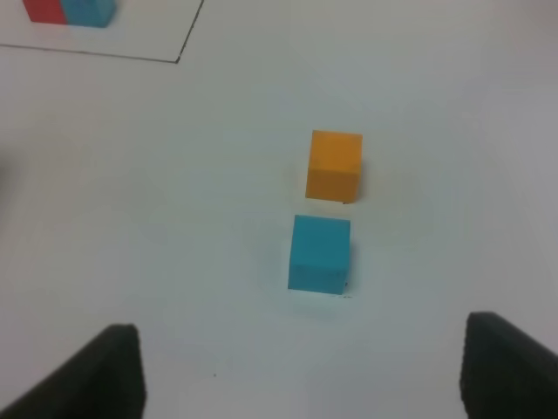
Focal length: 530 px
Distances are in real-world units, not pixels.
Q: distance between the point at column 264, row 330 and the point at column 432, row 120? Answer in a sentence. Answer: The direct distance between the point at column 264, row 330 and the point at column 432, row 120 works out to 27.1 centimeters.
Say which is nearer to the lens: the point at column 432, row 120 or the orange cube at column 333, row 165. Answer in a sentence. Answer: Weighing the point at column 432, row 120 against the orange cube at column 333, row 165 for camera distance, the nearer is the orange cube at column 333, row 165.
Guess how far the point at column 264, row 330 is from the lens. Answer in a sentence. Answer: From the lens, the point at column 264, row 330 is about 36.7 centimeters away.
Need to know the nearer one: the point at column 77, row 76 or the point at column 452, row 197. Answer in a sentence. Answer: In the comparison between the point at column 77, row 76 and the point at column 452, row 197, the closer to the camera is the point at column 452, row 197.
